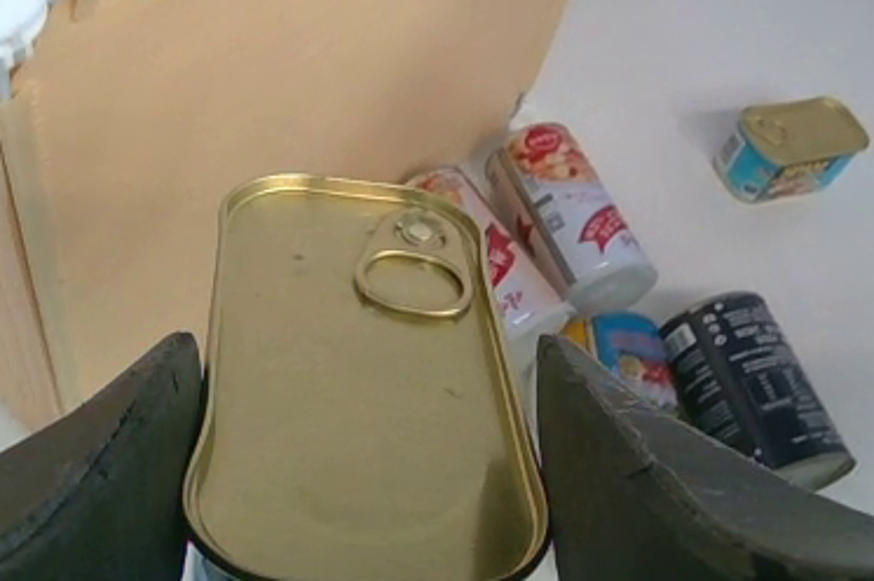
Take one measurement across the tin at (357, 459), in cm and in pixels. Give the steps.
Physical size: about 5.0 cm
Endpoints: (193, 459), (533, 459)
Size in the image = 533 - 193 = 340 px
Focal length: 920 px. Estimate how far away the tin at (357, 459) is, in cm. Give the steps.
Depth = focal length * physical size / size in the image = 920 * 5.0 / 340 = 13.5 cm
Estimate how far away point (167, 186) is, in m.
0.352
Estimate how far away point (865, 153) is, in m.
0.743
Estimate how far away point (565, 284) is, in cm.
54.9
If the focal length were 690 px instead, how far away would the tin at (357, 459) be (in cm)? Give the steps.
Depth = focal length * physical size / size in the image = 690 * 5.0 / 340 = 10.1 cm
